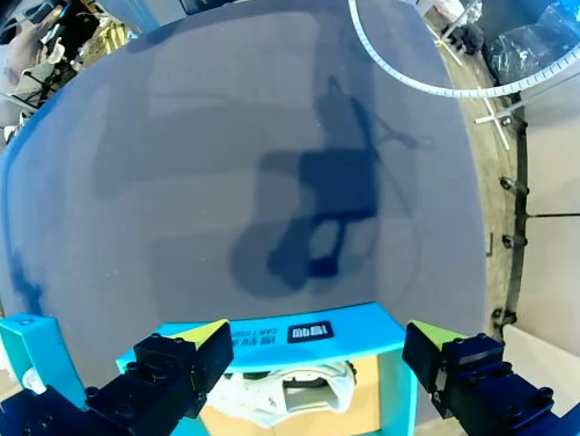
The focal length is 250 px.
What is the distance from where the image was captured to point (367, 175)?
0.36 meters

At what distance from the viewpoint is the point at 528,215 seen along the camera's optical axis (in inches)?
37.17

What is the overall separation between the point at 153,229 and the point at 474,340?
427 millimetres

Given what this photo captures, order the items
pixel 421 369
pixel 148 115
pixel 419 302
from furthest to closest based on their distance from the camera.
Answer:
pixel 148 115, pixel 419 302, pixel 421 369

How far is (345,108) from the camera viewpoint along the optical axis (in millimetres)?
362

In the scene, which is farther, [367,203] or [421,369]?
[367,203]

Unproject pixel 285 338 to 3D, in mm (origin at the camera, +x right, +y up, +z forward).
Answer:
(-9, -147, 276)

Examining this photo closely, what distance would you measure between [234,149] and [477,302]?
50.9 centimetres

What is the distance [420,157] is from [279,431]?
1.866ft

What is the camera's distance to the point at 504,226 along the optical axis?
1089 millimetres

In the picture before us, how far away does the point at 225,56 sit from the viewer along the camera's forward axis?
0.38m

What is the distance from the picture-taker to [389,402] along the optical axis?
0.28 meters

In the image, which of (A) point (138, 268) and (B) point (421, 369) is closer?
(B) point (421, 369)

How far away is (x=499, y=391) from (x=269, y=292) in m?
0.34

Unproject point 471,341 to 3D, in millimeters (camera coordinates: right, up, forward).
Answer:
(66, -46, 64)

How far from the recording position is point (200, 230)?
0.36m

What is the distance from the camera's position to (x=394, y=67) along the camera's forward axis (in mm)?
361

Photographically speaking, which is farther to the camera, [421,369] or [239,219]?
[239,219]

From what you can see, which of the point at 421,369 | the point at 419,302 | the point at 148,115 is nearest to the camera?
the point at 421,369

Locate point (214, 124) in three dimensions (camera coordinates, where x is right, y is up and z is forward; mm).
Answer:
(-126, 152, 369)

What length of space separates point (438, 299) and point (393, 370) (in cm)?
15.1

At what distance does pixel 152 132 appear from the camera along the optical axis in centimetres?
37.5

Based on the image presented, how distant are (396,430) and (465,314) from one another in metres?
0.24
